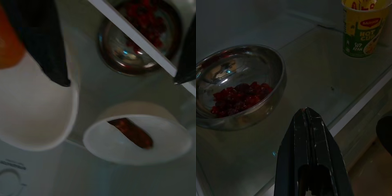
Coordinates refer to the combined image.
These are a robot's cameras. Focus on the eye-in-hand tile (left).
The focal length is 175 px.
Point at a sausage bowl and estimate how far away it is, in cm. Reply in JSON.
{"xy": [137, 138], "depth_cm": 28.5}
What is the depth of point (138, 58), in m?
0.404
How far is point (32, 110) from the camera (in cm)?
21.0
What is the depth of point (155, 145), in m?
0.294
